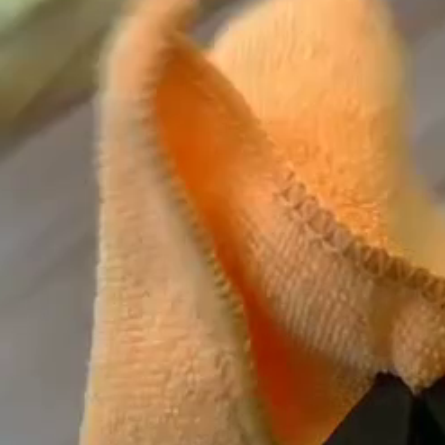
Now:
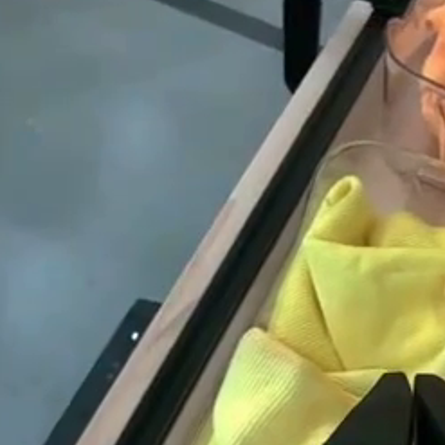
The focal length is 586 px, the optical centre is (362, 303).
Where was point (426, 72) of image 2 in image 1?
out of view
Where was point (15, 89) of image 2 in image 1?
out of view
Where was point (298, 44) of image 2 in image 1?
out of view
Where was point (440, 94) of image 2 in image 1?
out of view
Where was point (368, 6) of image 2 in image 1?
out of view
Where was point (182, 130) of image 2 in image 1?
out of view
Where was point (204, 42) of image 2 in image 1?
out of view
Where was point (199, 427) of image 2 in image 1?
out of view
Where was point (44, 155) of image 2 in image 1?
out of view
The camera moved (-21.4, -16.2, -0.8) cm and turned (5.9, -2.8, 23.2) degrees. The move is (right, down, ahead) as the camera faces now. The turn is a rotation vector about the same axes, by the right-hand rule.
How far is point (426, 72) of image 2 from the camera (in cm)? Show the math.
Match in image 1: out of view, so can't triangulate
Depth by eye: about 40.3 cm
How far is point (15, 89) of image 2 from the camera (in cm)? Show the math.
Match in image 1: out of view, so can't triangulate
Depth by eye: about 145.3 cm
